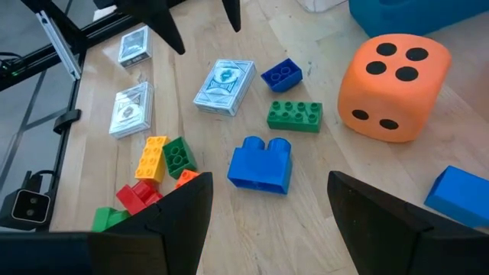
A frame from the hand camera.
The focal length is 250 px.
Input: If a ripple spread out evenly in all directions from the camera, which object would it pass second, the yellow brick at pixel [151, 168] or the orange die at pixel [398, 69]?
Output: the yellow brick
Input: Compared with the spot now at the image centre, does the orange die at pixel [398, 69] slip out of the picture earlier or later when the camera turns left?
Output: earlier
Input: If the frame were rotated by two half-turns, where would the blue brick at pixel [260, 167] sit relative to the yellow brick at pixel [151, 168], right or left?
Output: right
Input: If the image were cropped to keep only x >= width / 2, would the yellow brick at pixel [151, 168] be cut out?
Output: yes
Input: From the camera's view, which side of the orange die at pixel [398, 69] should I push, right or left, to slide it toward the blue brick at pixel [260, 167]?
Output: right
Input: A robot ignoring depth compares the image sizes of the yellow brick at pixel [151, 168] and the orange die at pixel [398, 69]. Would it overestimate or underestimate the true size of the yellow brick at pixel [151, 168] relative to the orange die at pixel [398, 69]?
Output: underestimate
